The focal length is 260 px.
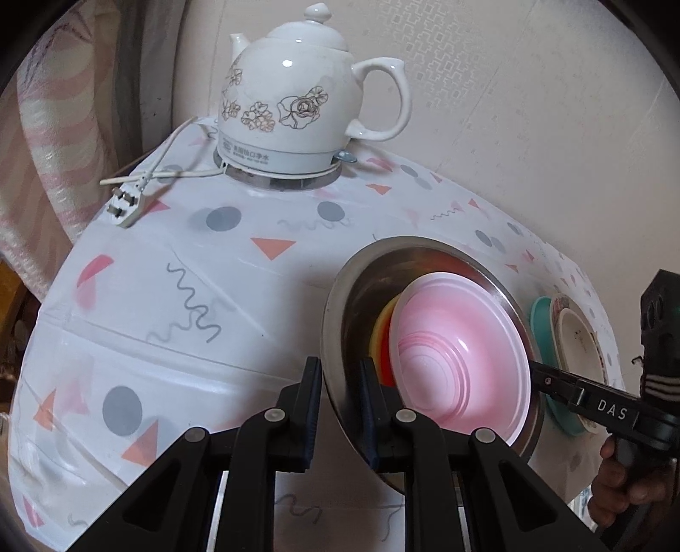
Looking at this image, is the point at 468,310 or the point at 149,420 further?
the point at 468,310

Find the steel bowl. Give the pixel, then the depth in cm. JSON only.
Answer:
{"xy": [340, 323], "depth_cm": 12.2}

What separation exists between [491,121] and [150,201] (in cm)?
48.3

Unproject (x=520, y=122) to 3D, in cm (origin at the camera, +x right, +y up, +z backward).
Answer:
(30.8, 29.4, -28.3)

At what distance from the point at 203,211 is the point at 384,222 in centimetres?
17.7

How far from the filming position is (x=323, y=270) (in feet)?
0.67

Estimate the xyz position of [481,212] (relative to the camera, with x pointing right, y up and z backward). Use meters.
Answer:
(0.239, 0.140, -0.372)

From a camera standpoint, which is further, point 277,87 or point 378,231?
point 378,231

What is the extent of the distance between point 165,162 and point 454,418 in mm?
363

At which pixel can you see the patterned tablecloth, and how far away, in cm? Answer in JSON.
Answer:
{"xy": [170, 340], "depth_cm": 13.9}

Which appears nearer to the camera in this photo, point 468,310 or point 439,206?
point 468,310

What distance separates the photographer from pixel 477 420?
0.14 metres

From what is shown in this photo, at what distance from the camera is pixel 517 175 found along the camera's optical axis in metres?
0.38

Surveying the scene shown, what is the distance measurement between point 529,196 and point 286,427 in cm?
59.0

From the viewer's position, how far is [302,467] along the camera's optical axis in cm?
6.6

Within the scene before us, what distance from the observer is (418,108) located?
1.000 feet

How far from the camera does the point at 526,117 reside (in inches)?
10.73

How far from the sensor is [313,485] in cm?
12.0

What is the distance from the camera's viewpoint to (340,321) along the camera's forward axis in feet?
0.40
